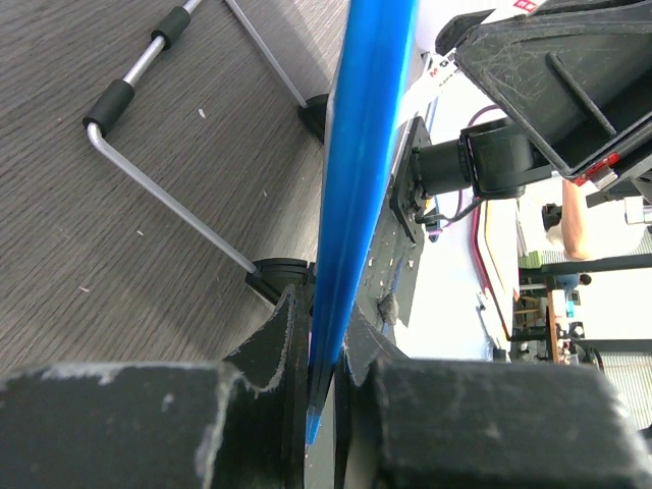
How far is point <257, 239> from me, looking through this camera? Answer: ~0.246 metres
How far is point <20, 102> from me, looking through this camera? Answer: ~0.145 metres
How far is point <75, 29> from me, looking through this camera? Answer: ~0.166 metres
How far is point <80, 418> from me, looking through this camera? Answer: ~0.031 metres
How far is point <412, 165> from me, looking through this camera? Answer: ~0.478 metres
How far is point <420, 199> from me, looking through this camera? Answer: ~0.486 metres
